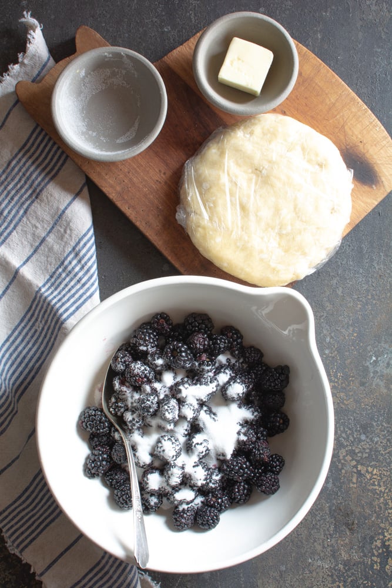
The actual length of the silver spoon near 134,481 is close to 15.9 centimeters.
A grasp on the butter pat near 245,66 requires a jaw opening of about 4.0 centimeters.
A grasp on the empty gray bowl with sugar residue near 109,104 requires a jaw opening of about 10.4 centimeters.
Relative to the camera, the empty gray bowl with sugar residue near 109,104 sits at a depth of 62.9 centimeters.
